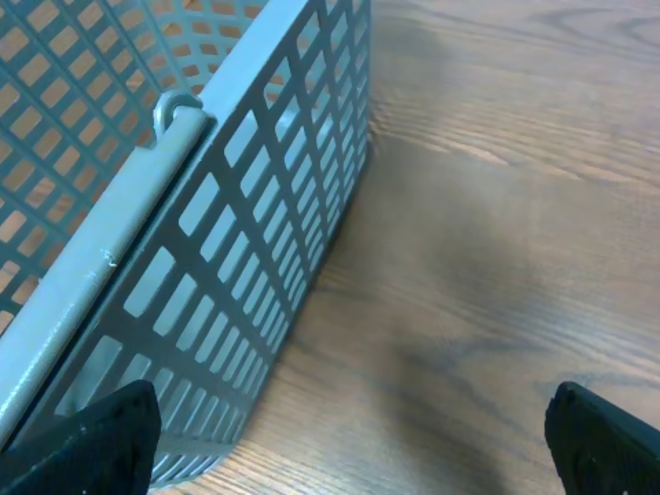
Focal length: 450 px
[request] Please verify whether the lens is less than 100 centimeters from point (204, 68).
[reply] yes
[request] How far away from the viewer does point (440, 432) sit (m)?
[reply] 0.337
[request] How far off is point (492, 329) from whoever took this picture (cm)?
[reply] 36.9
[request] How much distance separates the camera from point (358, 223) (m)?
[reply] 0.441
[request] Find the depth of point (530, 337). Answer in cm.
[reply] 36.0
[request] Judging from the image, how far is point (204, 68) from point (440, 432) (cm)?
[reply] 41.6
